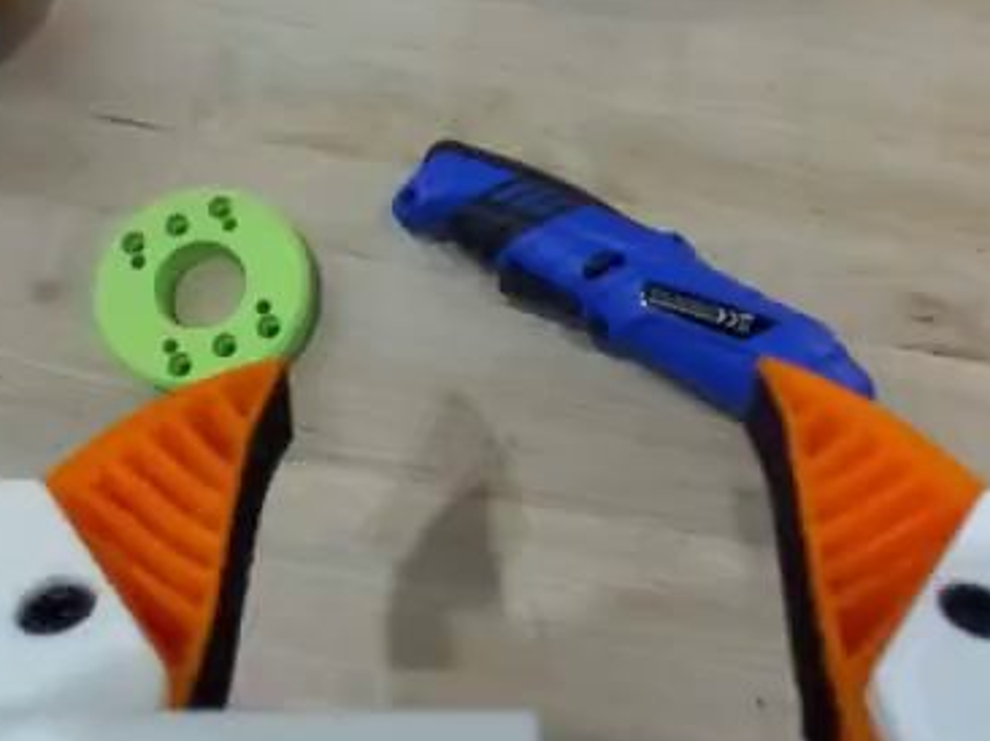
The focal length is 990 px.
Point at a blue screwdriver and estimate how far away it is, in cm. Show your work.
Position in the image: (628, 293)
Endpoints: (605, 350), (669, 234)
Size in the image = sqrt((669 - 605)**2 + (350 - 234)**2) = 132 px
Physical size ~ 5.3 cm
Depth = focal length * physical size / size in the image = 990 * 5.3 / 132 = 39.8 cm
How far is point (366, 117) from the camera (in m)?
0.438
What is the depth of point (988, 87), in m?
0.433
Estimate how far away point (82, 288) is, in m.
0.431
